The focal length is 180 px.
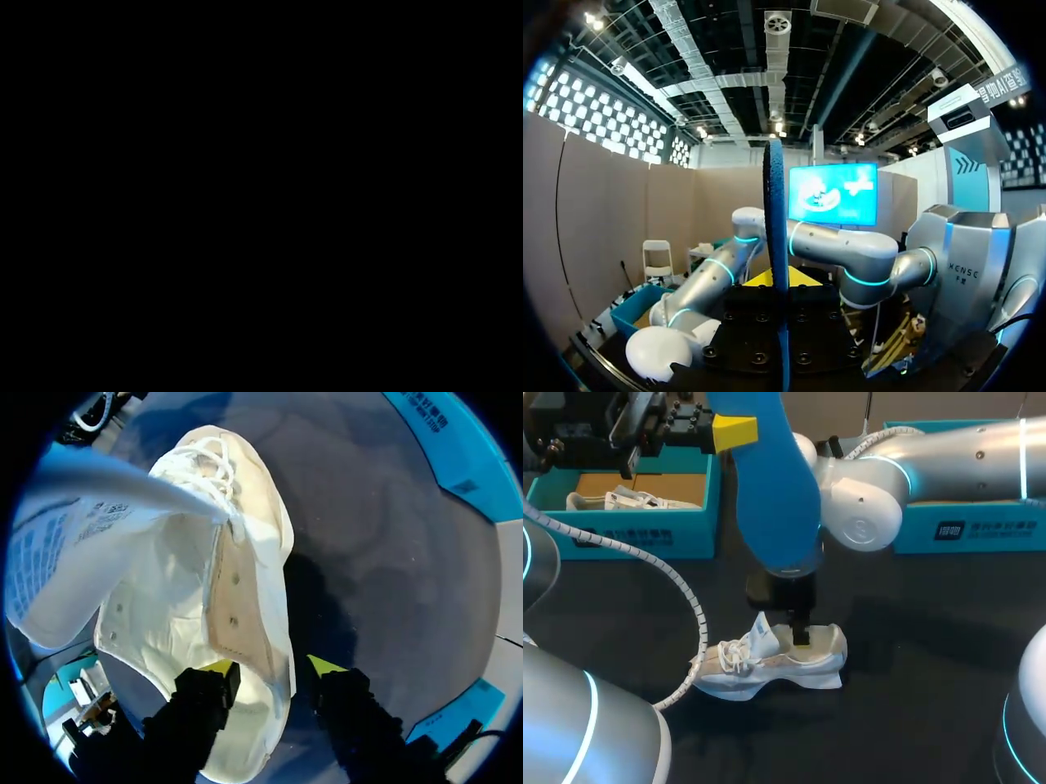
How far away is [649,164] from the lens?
1954mm

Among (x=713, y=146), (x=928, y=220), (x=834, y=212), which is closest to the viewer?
(x=928, y=220)

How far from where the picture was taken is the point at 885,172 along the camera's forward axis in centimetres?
217.5

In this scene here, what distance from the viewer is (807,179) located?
6.564 ft

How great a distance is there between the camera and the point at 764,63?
11.917ft

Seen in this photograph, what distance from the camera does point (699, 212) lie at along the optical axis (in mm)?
2603

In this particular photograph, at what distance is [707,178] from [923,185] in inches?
142.80

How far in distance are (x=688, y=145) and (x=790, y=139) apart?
4904 millimetres

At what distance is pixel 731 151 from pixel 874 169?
737.6 centimetres

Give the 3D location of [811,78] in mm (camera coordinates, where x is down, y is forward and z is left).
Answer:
(-3647, 4499, -846)

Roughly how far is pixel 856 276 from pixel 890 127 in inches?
298.66

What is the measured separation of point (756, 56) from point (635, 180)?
388.8cm

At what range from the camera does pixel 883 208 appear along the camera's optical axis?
2.134 m

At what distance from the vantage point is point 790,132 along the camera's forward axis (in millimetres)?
7599

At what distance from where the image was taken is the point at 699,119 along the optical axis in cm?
613.5

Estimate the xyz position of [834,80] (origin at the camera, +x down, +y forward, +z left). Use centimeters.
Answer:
(-344.4, 422.0, -146.9)

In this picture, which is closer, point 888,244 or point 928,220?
point 888,244

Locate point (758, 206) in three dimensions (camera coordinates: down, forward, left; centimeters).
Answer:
(14.0, 245.8, 36.2)

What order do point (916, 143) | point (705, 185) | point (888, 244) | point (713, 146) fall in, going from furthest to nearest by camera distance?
point (713, 146), point (916, 143), point (705, 185), point (888, 244)

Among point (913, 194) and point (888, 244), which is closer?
point (888, 244)

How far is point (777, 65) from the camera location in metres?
3.356

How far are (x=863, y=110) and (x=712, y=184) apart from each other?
532.1 cm

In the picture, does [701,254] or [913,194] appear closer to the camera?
[701,254]
